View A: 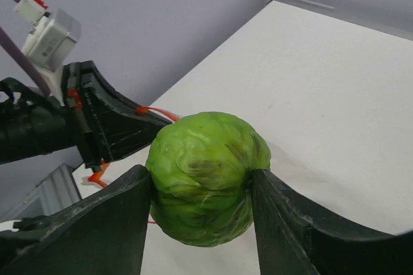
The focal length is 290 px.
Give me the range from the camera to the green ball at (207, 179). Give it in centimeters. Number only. 12.8
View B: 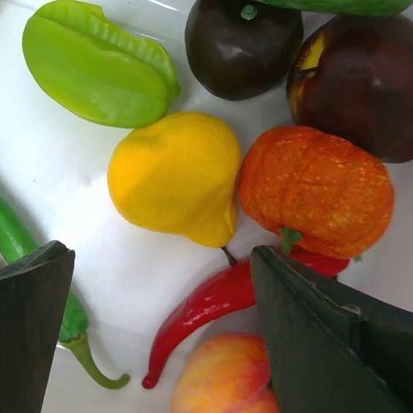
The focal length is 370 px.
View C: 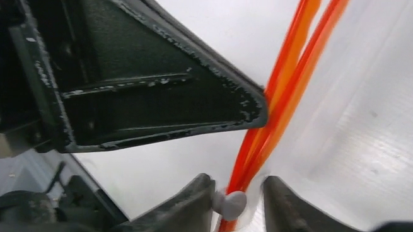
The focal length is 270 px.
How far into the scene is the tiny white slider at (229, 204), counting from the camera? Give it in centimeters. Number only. 12.9
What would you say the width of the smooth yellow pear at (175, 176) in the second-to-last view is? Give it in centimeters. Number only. 6.8
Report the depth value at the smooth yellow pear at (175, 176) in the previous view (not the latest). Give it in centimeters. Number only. 18.7
